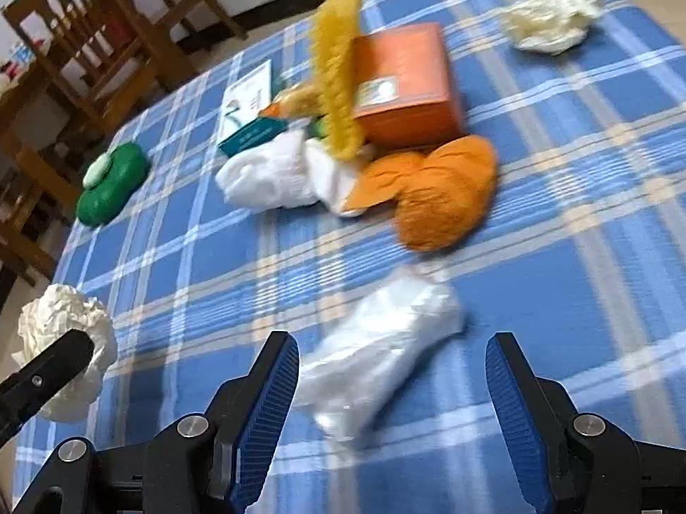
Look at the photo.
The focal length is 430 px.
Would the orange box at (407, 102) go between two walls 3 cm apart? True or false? False.
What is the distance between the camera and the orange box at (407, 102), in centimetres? Roughly 18.1 cm.
